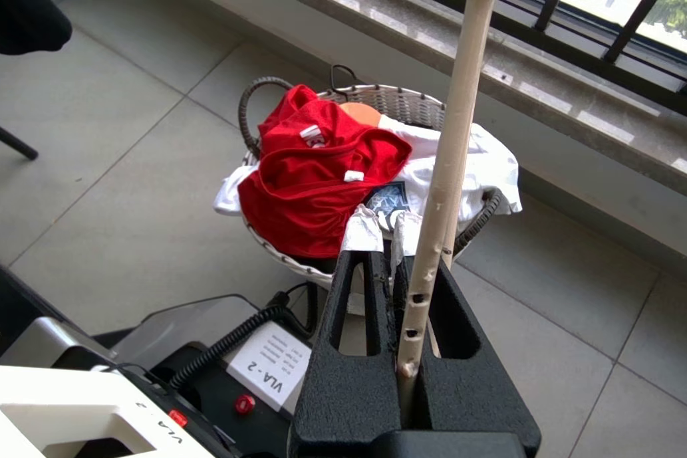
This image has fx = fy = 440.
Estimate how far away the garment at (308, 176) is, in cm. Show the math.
Actual span ≈ 20.7 cm
Edges: (263, 237), (352, 118)
Apparent span = √((352 − 263)² + (237 − 118)²) = 149 px
Distance = focal length × actual span / apparent span = 440 × 20.7 / 149 = 61.1 cm
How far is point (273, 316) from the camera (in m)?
0.663
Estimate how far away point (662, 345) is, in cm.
85.4
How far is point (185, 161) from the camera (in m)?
1.086
